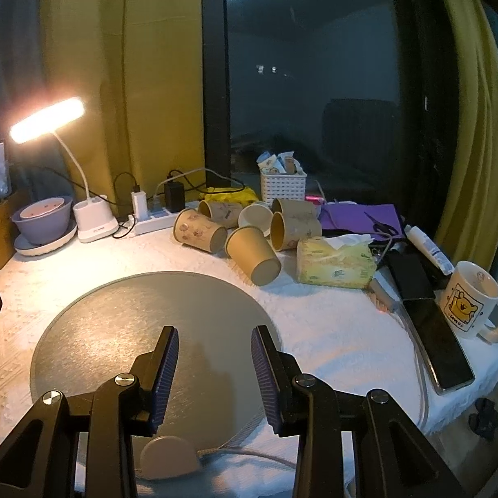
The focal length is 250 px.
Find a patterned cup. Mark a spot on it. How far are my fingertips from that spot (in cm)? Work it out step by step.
Where the fingertips would meet: pixel (216, 335), depth ≈ 12.9 cm
Patterned cup: pixel (199, 235), depth ≈ 44.5 cm
Forward = object depth − fingertip depth = 44.5 − 12.9 = 31.6 cm
Right of the fingertips ≈ -2.8 cm
Down from the fingertips ≈ -9.0 cm
Straight-line distance = √(forward² + right² + down²) = √(31.6² + (-2.8)² + (-9.0)²) = 33.0 cm
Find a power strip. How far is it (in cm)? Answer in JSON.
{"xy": [152, 224], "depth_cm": 55.4}
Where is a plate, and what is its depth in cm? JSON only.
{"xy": [49, 248], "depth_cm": 47.4}
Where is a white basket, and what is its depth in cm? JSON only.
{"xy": [283, 181], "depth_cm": 51.7}
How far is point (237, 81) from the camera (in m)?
0.52
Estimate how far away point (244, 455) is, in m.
0.17
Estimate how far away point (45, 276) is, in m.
0.41
